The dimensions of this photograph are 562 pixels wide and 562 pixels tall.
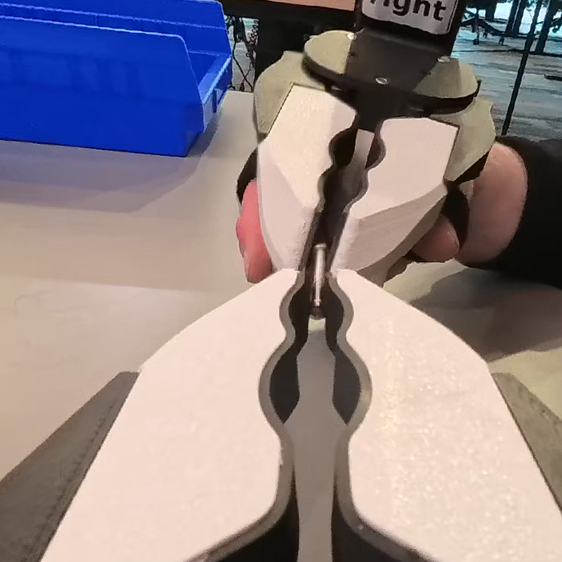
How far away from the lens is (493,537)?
2.54 inches

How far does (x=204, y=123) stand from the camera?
1.665ft

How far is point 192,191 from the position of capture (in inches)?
18.60

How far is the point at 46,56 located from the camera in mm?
480

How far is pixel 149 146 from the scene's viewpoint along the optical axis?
52.5 cm

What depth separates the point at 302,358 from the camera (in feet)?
0.98

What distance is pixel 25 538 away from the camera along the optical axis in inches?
2.67
